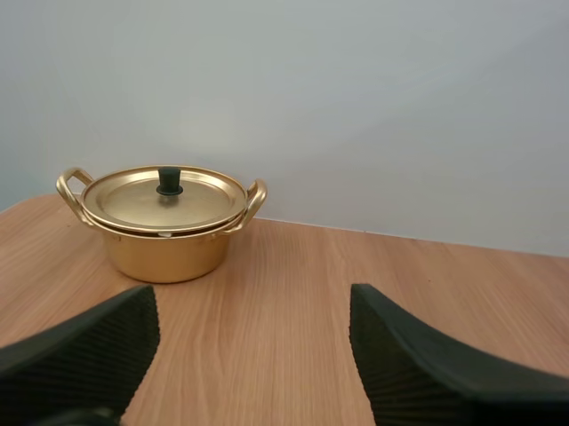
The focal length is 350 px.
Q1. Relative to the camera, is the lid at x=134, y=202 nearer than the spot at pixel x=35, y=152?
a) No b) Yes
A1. b

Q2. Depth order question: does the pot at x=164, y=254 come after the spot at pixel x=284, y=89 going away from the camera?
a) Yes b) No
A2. b

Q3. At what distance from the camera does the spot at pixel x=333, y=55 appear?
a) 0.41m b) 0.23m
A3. a

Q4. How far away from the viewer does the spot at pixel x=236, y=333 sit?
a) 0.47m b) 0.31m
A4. b

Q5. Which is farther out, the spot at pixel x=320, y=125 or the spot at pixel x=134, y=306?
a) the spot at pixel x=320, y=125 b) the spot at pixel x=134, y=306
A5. a

